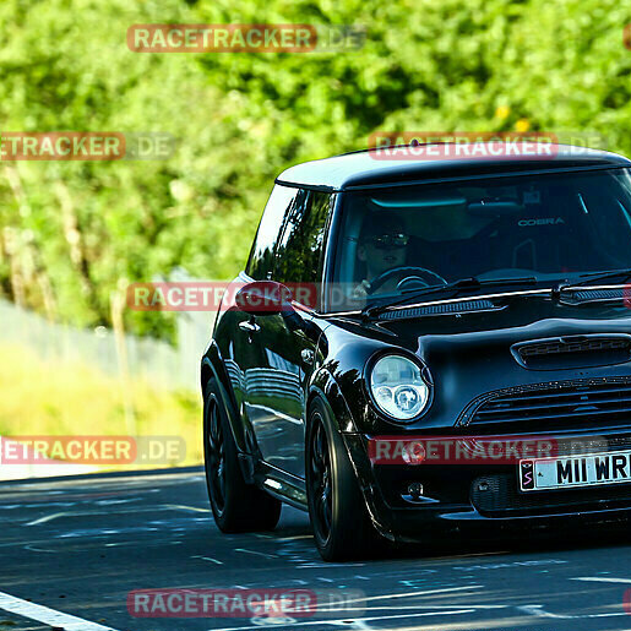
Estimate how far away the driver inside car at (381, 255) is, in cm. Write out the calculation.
Opposite edges: (381, 214), (370, 294)
Actual size: about 36.3 cm
Apparent size = sqrt((381 - 370)^2 + (294 - 214)^2) = 81 px
Focal length: about 4300 px
Depth = focal length * actual size / apparent size = 4300 * 36.3 / 81 = 1927.0 cm
